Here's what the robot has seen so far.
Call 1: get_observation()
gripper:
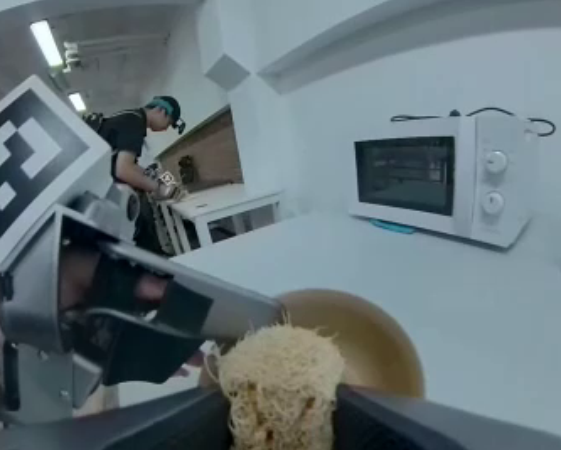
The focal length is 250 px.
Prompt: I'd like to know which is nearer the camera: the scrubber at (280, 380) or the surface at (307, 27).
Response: the scrubber at (280, 380)

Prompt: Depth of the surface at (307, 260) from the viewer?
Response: approx. 20.4 in

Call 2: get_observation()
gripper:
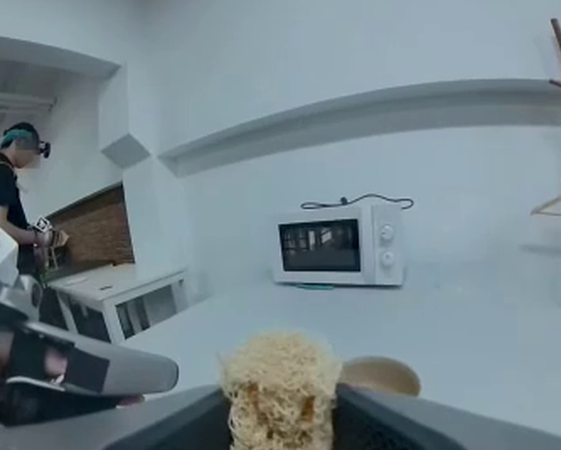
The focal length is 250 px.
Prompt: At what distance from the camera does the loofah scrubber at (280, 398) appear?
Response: approx. 3.5 in

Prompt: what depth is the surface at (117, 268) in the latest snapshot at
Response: approx. 67.0 in

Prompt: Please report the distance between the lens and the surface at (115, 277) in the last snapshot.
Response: approx. 54.1 in

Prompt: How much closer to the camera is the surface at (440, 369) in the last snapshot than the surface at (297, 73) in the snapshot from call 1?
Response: 44.6 in

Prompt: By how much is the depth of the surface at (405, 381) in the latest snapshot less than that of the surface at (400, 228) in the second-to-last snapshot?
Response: 12.6 in

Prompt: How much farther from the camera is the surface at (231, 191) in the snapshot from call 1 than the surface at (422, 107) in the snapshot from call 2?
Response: 31.1 in

